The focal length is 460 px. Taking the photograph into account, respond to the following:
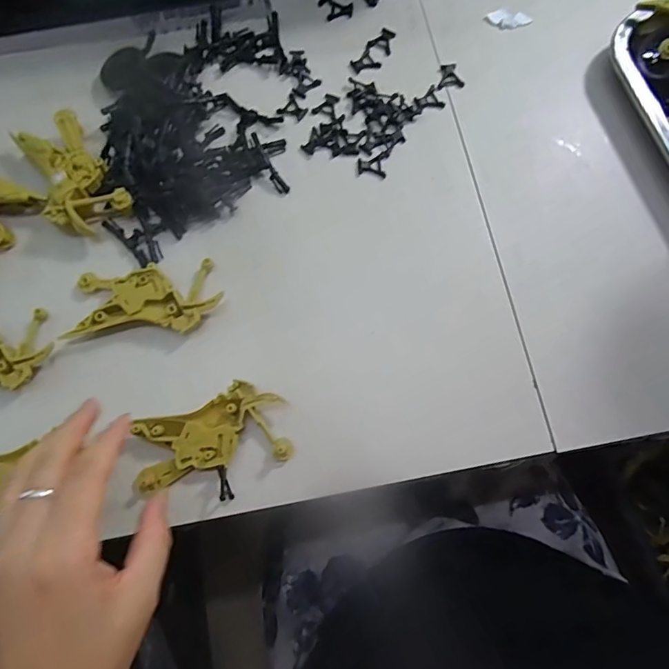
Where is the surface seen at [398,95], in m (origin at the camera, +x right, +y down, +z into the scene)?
(0.049, -0.182, 0.354)

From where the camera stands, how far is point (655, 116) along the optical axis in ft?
1.076

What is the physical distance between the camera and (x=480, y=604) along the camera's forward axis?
0.404m

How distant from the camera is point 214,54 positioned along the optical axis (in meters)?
0.367

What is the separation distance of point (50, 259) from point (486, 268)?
30.9 centimetres

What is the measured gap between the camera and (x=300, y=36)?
0.374 meters

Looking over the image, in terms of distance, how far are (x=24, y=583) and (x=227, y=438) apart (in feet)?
0.403

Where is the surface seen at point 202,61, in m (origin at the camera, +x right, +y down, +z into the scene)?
(-0.104, -0.214, 0.364)

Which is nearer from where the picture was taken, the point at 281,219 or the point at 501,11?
the point at 281,219

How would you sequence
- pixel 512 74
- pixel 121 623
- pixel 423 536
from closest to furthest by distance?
pixel 121 623 < pixel 512 74 < pixel 423 536

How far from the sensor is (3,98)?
0.358 m

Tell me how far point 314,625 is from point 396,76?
464 mm

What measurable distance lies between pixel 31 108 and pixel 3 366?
0.671 ft

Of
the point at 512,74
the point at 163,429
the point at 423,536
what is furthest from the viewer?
the point at 423,536

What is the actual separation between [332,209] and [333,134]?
59 mm

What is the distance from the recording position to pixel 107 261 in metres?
0.326

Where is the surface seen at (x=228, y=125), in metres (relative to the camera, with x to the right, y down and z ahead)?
(-0.081, -0.160, 0.356)

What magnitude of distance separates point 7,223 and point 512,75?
39.6cm

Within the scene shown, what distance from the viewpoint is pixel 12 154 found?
1.146ft

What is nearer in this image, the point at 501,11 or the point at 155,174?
the point at 155,174

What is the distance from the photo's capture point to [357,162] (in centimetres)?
34.5

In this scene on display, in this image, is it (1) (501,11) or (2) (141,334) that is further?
(1) (501,11)

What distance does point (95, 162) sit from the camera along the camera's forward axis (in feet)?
1.086
